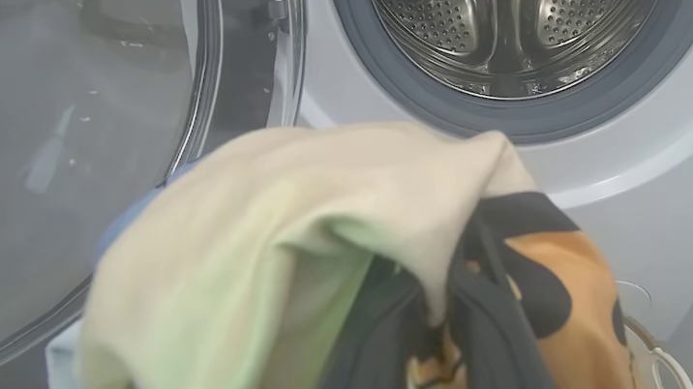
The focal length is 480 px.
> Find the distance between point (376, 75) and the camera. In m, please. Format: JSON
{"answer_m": 0.434}
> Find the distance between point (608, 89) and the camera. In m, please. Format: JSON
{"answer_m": 0.389}
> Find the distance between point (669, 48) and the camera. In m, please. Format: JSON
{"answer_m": 0.352}
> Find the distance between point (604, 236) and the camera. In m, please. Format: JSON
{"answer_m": 0.477}
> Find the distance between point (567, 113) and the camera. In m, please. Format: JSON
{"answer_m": 0.413}
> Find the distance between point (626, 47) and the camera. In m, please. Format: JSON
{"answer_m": 0.375}
